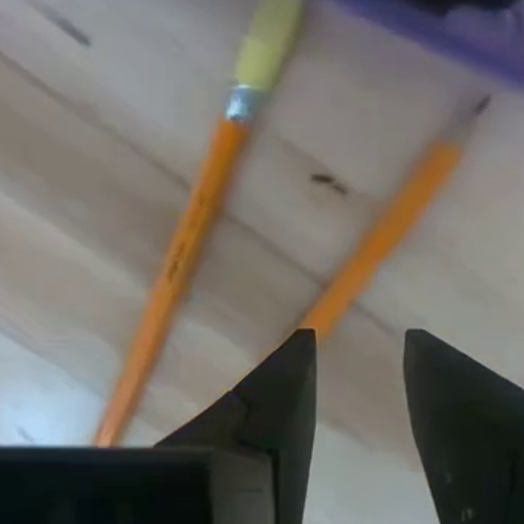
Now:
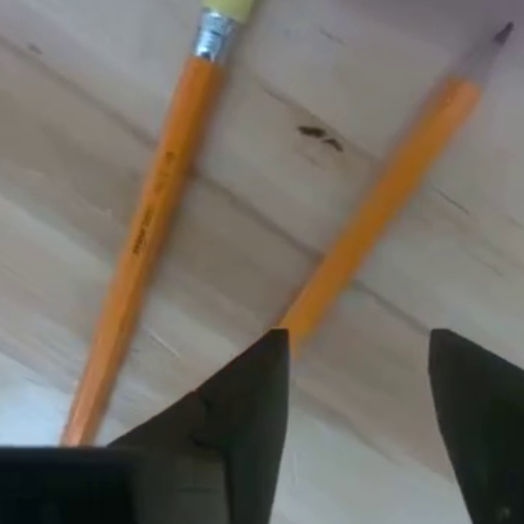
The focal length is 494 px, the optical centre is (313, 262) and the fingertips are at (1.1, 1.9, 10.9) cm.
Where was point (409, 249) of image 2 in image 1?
[402, 278]
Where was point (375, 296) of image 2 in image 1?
[373, 318]
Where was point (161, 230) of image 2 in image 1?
[193, 258]
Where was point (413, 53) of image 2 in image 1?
[407, 118]
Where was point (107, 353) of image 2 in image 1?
[141, 362]
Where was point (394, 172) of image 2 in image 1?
[390, 213]
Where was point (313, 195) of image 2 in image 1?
[321, 231]
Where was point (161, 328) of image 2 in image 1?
[184, 342]
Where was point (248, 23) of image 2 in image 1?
[270, 93]
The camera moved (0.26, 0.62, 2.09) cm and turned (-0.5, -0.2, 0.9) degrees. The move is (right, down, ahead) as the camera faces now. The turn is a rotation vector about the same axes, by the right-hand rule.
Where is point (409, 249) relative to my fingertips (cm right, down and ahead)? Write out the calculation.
Match in image 1: (402, 278)
Lens distortion: small
With the camera's turn undone = (402, 278) rotated by (0.5, 0.2, -0.9) degrees = (404, 272)
Parallax in y = 272 - 249 = 23 px
Pixels from centre = 272 - 262 = 10 px
Depth = (focal length * move down - pixels from centre * move ahead) / parallax = (494 * 0.62 - 10 * 2.09) / 23 = (306.28 - 20.9) / 23 = 285.38 / 23 = 12.4 cm
Right of the camera = (x - centre x) * depth / focal length = (409 - 313) * 12.4 / 494 = 2.4 cm
Down from the camera = (y - centre y) * depth / focal length = (249 - 262) * 12.4 / 494 = -0.3 cm
Offset = (right, down, depth) - fingertips = (2.4, -0.3, 12.4) - (1.1, 1.9, 10.9) = (1.3, -2.2, 1.5) cm
Would the fingertips close on that exact spot? no
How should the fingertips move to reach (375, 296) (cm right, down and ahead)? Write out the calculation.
Match in image 1: (373, 318)
Lens distortion: small
With the camera's turn undone = (373, 318) rotated by (0.5, 0.2, -0.9) degrees = (376, 313)
Parallax in y = 313 - 296 = 17 px
Pixels from centre = 313 - 262 = 51 px
Depth = (focal length * move down - pixels from centre * move ahead) / parallax = (494 * 0.62 - 51 * 2.09) / 17 = (306.28 - 106.59) / 17 = 199.69 / 17 = 11.7 cm
Right of the camera = (x - centre x) * depth / focal length = (375 - 313) * 11.7 / 494 = 1.5 cm
Down from the camera = (y - centre y) * depth / focal length = (296 - 262) * 11.7 / 494 = 0.8 cm
Offset = (right, down, depth) - fingertips = (1.5, 0.8, 11.7) - (1.1, 1.9, 10.9) = (0.4, -1.1, 0.8) cm
Would the fingertips close on that exact spot? maybe
